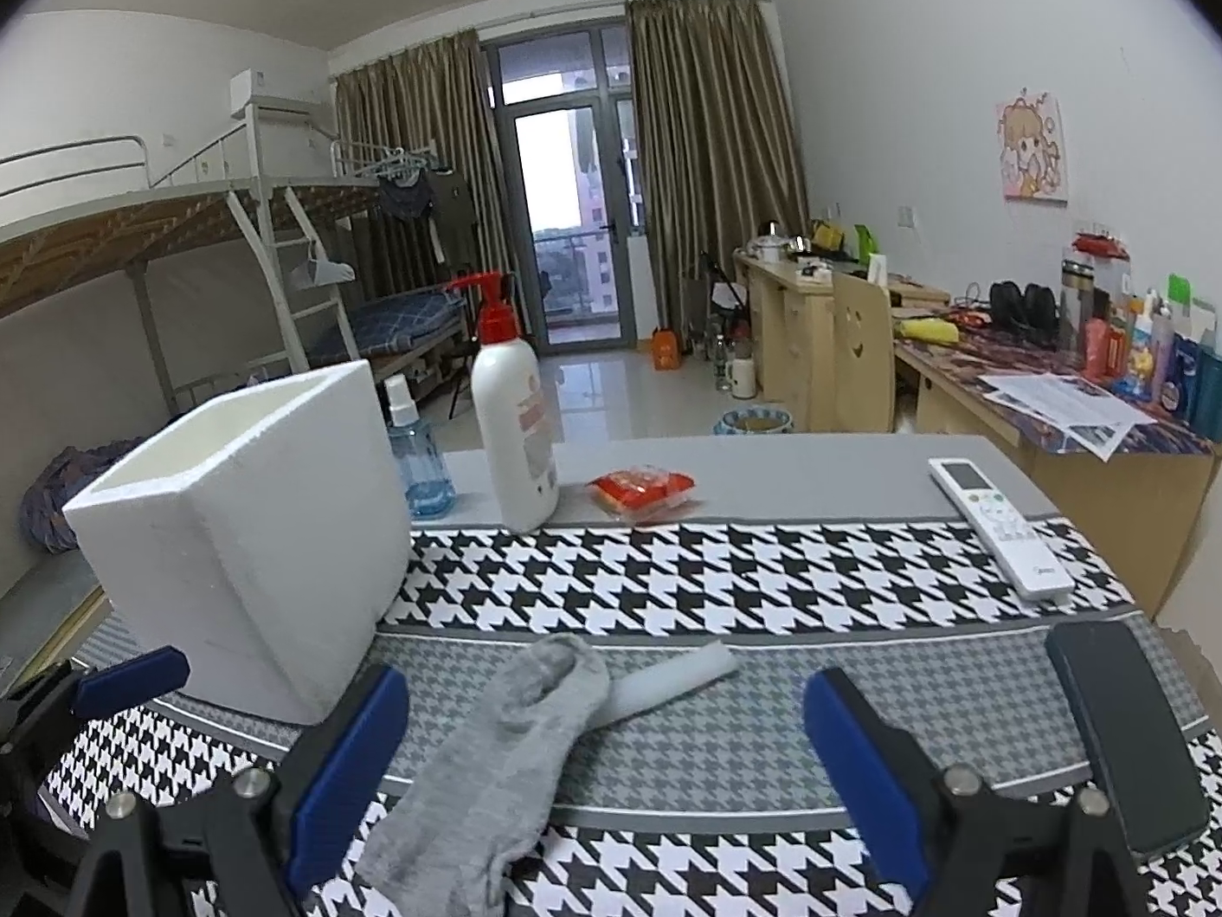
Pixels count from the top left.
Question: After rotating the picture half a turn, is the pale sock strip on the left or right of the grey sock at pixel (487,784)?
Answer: left

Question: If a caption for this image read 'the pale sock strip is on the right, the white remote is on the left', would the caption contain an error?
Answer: yes

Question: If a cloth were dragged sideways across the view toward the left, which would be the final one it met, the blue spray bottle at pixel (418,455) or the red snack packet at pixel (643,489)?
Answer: the blue spray bottle

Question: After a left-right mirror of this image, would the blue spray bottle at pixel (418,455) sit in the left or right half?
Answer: right

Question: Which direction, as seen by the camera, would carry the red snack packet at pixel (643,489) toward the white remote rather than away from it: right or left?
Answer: right

